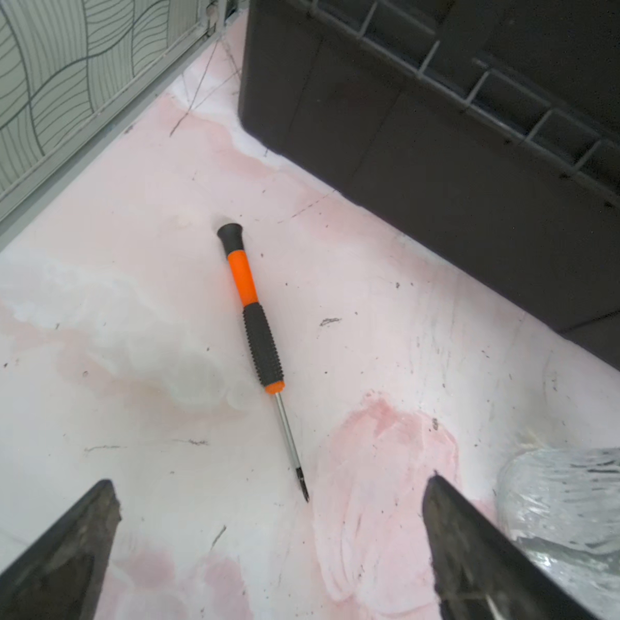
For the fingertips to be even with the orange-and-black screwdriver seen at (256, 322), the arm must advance 102 millimeters.
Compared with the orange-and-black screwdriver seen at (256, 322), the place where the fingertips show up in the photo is lower.
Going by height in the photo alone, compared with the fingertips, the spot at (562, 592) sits lower.
